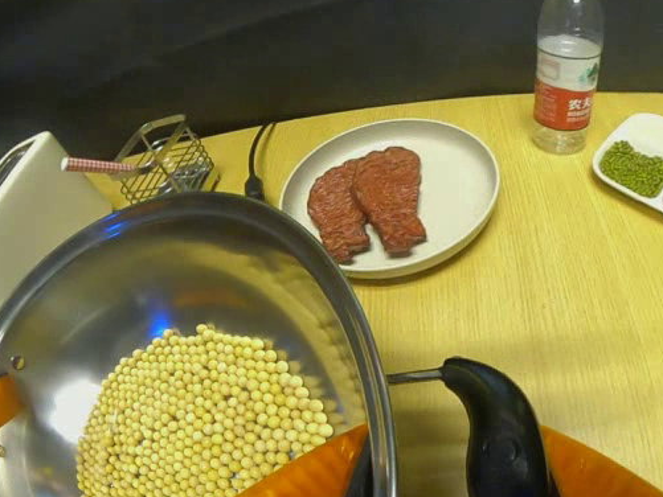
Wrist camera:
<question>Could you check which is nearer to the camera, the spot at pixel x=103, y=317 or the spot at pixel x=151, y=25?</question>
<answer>the spot at pixel x=103, y=317</answer>
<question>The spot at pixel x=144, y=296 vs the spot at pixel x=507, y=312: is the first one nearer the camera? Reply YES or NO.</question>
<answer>YES</answer>
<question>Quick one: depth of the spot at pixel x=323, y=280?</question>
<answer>14.2 centimeters</answer>
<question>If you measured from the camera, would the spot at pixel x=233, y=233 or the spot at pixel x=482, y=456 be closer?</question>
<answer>the spot at pixel x=482, y=456</answer>
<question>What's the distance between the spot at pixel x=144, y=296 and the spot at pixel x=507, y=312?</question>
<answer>25.9 centimeters</answer>
